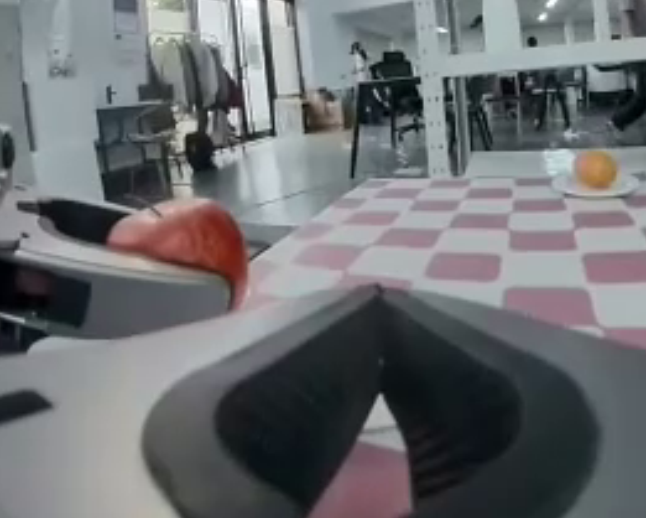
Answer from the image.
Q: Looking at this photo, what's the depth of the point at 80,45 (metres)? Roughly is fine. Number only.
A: 2.7
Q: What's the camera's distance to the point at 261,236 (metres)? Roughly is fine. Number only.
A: 2.2
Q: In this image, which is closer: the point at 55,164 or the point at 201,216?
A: point at 201,216
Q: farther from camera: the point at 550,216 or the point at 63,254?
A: point at 550,216
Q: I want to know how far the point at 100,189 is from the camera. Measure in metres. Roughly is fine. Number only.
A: 2.8
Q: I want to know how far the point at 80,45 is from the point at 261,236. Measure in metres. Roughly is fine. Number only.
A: 2.4
